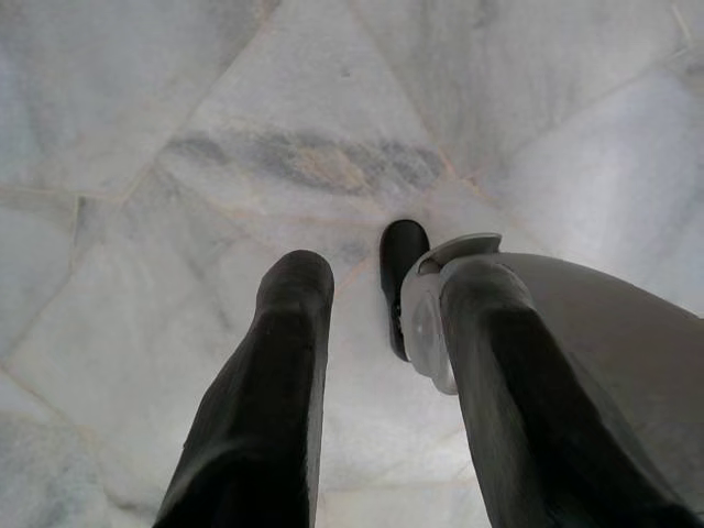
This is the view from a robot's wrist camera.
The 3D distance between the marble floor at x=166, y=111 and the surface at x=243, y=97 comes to 108 mm.
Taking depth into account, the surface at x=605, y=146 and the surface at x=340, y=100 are 365 mm apart.
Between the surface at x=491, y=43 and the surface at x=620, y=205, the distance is 283 mm.
